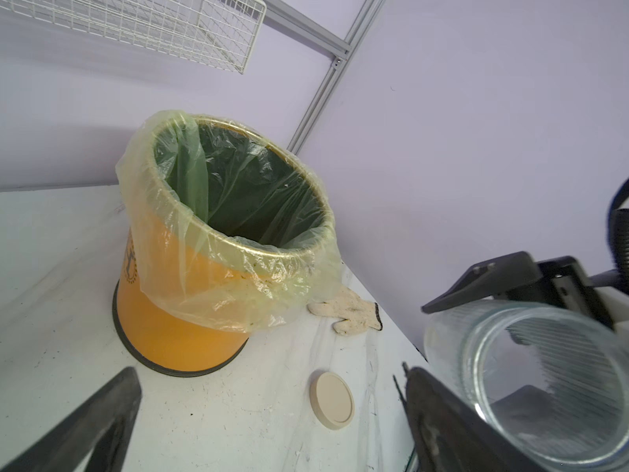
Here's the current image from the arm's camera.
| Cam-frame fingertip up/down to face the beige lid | Down. |
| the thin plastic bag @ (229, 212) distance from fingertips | 38.3 cm. |
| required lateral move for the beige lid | Right. |
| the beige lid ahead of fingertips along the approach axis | 22.3 cm. |
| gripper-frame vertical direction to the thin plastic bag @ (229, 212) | Down. |
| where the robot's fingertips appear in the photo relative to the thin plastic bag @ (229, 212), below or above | Below. |
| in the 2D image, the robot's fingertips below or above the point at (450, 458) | Above. |
